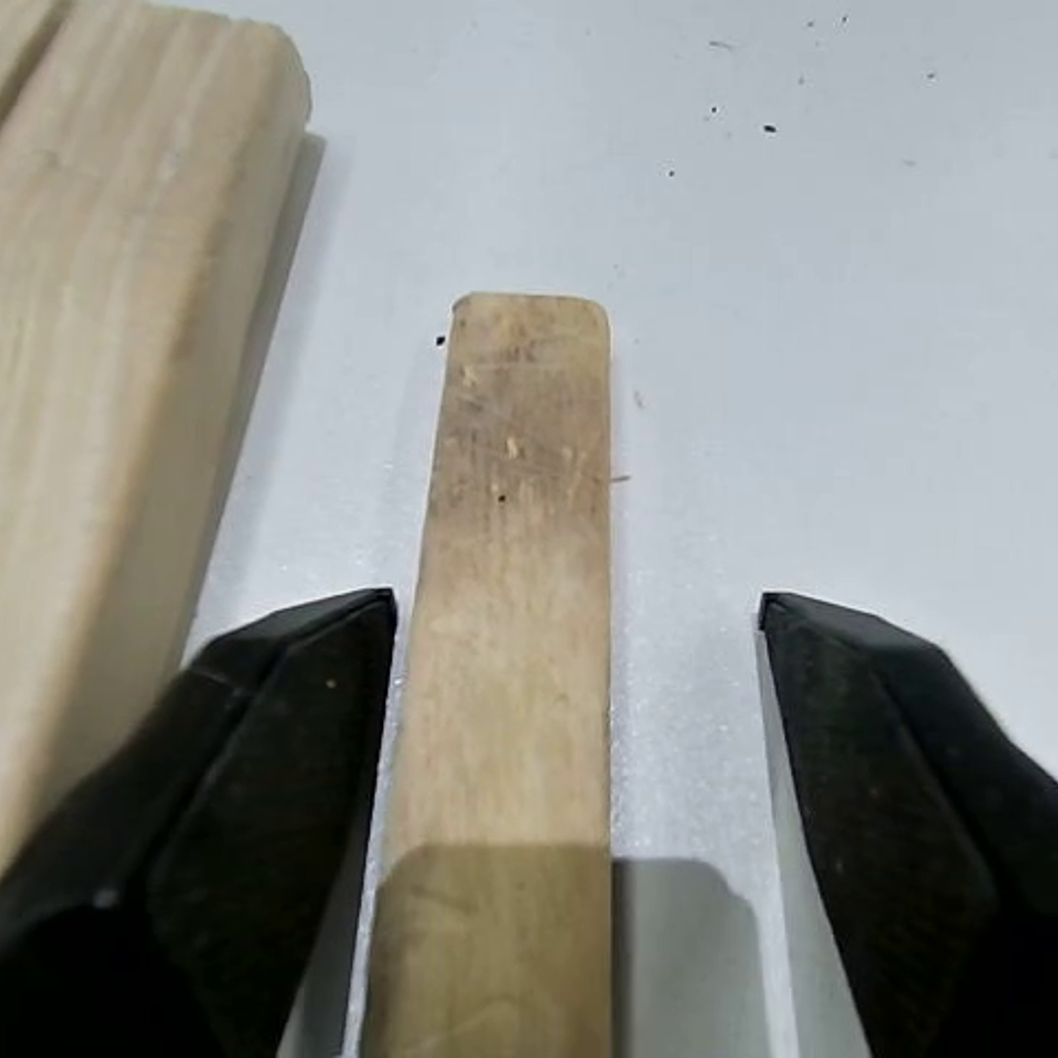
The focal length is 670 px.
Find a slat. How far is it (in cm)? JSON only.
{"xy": [490, 937], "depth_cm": 7.2}
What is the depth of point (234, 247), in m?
0.10
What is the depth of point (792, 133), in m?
0.14
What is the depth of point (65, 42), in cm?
11.3
